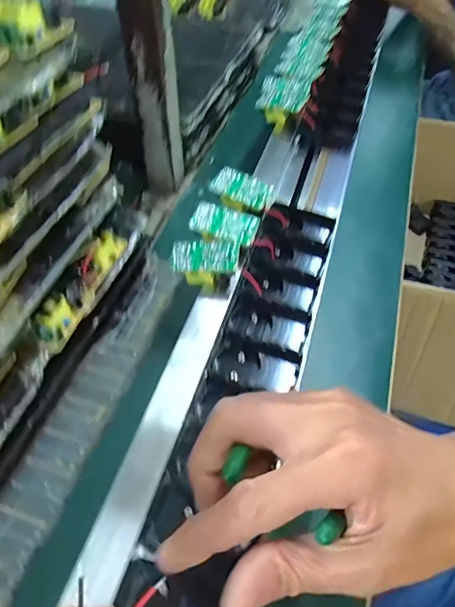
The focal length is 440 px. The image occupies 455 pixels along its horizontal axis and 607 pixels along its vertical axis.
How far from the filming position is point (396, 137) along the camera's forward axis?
789mm

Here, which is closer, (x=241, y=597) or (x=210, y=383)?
(x=241, y=597)

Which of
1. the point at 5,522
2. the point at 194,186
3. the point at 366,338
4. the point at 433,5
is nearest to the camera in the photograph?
the point at 5,522

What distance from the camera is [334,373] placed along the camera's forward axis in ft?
1.583

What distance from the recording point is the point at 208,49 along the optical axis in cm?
66.1

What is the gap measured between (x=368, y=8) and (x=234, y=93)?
325mm

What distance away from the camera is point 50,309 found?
1.197 ft

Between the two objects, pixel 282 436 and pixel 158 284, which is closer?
pixel 282 436

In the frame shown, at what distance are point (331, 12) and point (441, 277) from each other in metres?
0.482

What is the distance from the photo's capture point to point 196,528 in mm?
192

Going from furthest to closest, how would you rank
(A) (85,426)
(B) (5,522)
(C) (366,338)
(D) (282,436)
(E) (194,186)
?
(E) (194,186) → (C) (366,338) → (A) (85,426) → (B) (5,522) → (D) (282,436)

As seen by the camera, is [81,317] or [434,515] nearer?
[434,515]

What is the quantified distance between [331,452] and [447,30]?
2.998 ft

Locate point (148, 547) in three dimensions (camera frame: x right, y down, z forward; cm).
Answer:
(-5.0, 15.6, 28.3)

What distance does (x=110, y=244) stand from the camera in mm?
420

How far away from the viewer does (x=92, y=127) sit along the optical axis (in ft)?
1.222

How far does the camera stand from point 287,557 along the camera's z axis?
184mm

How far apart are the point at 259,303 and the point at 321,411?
19.6 cm

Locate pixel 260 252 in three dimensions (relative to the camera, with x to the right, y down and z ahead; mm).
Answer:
(32, -49, 423)

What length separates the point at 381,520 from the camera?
181 millimetres

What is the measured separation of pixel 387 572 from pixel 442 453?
0.062m

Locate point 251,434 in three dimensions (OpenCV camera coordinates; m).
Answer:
(0.012, 0.062, 0.210)

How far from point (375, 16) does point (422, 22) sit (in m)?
0.100
